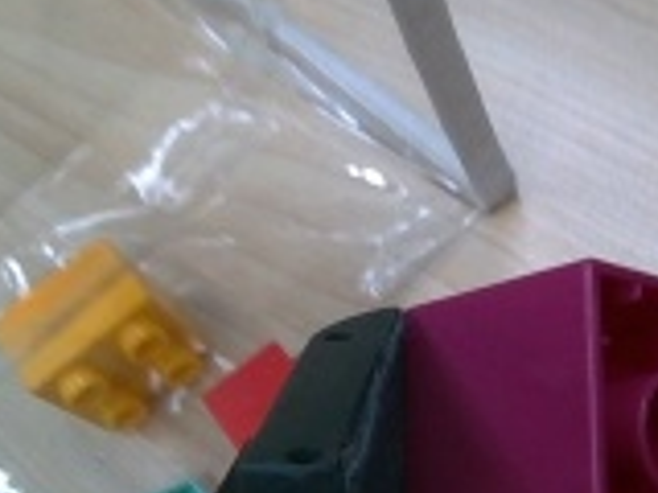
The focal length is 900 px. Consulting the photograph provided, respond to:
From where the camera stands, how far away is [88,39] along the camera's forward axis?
0.943ft

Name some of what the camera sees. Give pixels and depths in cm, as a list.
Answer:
- yellow brick (92, 330): 19.9 cm
- magenta brick (590, 433): 8.2 cm

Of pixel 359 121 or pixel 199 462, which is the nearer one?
pixel 199 462

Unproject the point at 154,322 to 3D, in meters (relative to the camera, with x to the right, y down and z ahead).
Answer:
(-0.036, 0.017, 0.204)

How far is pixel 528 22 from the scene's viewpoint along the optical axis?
0.243 meters

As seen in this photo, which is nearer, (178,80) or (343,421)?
(343,421)

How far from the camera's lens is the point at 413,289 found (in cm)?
21.7

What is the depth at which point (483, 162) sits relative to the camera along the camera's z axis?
209 mm

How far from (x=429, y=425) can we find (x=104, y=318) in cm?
11.7

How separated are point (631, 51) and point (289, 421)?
0.600 ft

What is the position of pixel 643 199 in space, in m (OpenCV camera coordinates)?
(0.076, -0.012, 0.209)

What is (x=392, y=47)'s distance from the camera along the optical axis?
0.254 meters

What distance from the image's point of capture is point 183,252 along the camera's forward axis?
242 millimetres

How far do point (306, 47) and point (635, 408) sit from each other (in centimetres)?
19.0

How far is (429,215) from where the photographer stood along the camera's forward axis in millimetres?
225

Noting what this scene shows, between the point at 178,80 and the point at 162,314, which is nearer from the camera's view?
the point at 162,314

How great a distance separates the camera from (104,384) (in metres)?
0.202

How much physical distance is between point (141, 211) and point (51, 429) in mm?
60
